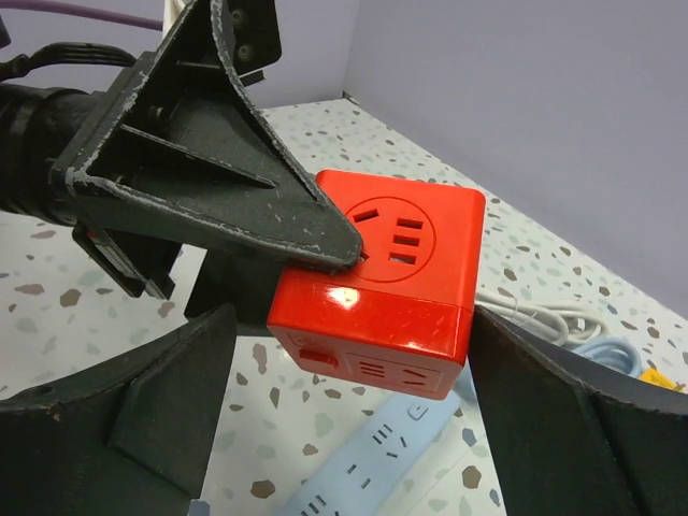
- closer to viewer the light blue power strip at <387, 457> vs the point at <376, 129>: The light blue power strip at <387, 457>.
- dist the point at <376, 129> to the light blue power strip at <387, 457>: 0.602 m.
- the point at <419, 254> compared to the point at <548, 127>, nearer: The point at <419, 254>.
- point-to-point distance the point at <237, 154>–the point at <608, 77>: 0.578 m.
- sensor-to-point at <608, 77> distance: 0.537 m.
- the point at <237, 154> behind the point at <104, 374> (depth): 0.053 m.
